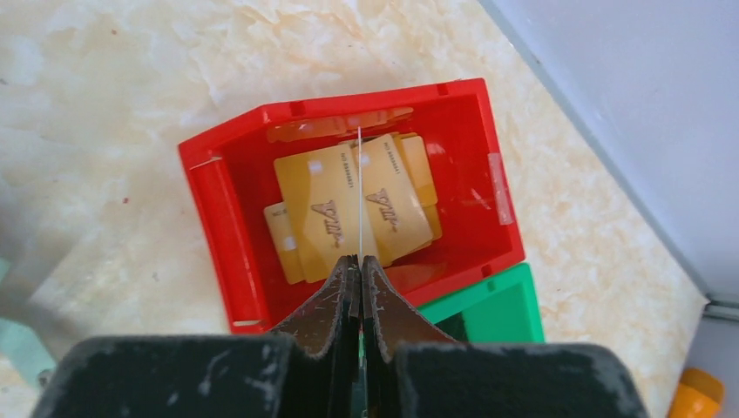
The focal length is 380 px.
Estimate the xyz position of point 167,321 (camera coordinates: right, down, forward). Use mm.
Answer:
(-121, 66, 224)

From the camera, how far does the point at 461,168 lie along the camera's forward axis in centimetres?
26.1

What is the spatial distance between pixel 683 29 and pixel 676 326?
0.352 meters

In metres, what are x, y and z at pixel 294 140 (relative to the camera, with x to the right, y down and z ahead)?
(-0.044, -0.042, 0.223)

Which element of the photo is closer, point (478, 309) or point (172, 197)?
point (172, 197)

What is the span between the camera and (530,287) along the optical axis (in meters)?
0.240

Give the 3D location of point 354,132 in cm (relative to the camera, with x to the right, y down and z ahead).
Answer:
(-1.0, -5.3, 25.3)

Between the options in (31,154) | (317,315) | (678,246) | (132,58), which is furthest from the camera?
(678,246)

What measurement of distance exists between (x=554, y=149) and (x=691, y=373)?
14.21 inches

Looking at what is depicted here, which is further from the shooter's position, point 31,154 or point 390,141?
point 390,141

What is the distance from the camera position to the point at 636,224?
42.8 centimetres

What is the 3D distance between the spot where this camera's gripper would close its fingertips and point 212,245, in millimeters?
100

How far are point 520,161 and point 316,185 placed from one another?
0.673ft

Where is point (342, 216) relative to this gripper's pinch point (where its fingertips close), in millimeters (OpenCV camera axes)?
(-15, -17, 111)

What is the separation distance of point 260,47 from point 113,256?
0.161 metres

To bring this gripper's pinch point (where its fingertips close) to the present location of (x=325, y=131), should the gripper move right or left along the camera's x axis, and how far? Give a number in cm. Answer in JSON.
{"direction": "left", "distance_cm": 2.2}

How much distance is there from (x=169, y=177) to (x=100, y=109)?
0.171 feet

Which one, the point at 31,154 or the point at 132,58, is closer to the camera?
the point at 31,154

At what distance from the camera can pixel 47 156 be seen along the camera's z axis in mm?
203

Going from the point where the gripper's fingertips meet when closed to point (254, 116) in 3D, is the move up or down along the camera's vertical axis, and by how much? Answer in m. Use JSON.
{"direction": "up", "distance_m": 0.066}

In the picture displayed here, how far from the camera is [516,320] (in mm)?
249

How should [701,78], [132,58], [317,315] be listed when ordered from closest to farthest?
[317,315], [132,58], [701,78]

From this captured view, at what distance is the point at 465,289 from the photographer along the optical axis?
0.724ft

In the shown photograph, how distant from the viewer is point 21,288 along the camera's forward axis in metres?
0.196

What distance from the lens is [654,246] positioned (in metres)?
0.440

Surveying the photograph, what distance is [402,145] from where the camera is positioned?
0.934 ft

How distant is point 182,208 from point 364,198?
11.8cm
